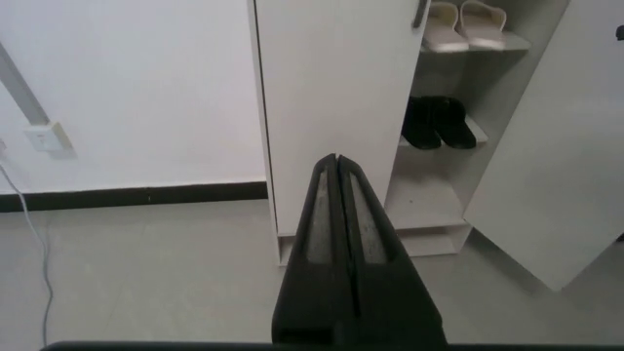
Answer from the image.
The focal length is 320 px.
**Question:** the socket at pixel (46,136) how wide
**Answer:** roughly 9.0 cm

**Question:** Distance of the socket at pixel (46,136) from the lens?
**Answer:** roughly 85.5 cm

